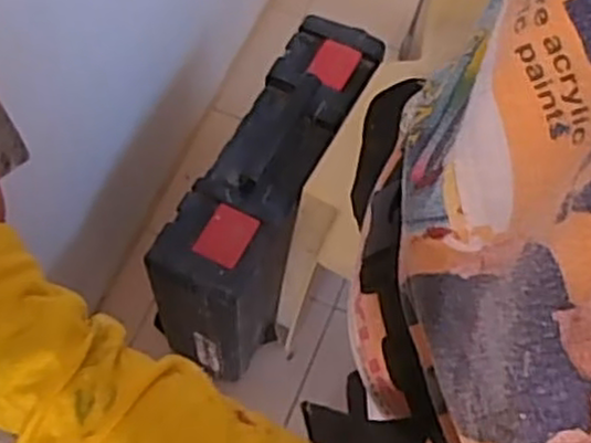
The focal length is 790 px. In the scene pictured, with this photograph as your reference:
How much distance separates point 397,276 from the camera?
376mm

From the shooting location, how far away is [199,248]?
1088 mm

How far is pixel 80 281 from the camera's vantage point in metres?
1.433

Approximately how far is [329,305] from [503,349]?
1315mm

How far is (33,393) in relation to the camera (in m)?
0.299

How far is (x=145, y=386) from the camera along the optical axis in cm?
31.3

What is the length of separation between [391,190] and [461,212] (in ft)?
0.363

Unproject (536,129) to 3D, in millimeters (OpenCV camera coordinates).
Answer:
(78, -30, 259)

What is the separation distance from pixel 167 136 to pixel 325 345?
52.9 cm

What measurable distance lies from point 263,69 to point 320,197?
74.4 centimetres

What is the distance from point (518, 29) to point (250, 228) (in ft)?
2.813

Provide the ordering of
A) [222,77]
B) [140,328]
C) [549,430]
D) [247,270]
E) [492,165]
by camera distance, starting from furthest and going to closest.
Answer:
[222,77]
[140,328]
[247,270]
[492,165]
[549,430]

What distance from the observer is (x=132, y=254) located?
59.45 inches

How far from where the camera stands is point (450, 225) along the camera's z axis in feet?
1.005

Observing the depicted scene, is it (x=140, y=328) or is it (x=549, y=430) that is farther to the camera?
(x=140, y=328)

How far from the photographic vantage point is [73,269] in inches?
56.35

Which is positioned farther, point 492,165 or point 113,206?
point 113,206

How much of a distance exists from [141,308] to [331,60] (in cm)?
57.5

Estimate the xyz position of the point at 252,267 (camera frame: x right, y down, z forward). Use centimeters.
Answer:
(-6.0, 6.4, 108.2)

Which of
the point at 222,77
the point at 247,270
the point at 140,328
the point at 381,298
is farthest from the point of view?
the point at 222,77

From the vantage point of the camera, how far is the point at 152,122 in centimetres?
159.3

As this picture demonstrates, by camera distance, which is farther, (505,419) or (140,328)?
(140,328)

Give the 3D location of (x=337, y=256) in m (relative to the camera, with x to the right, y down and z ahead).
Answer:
(0.057, 0.048, 1.078)
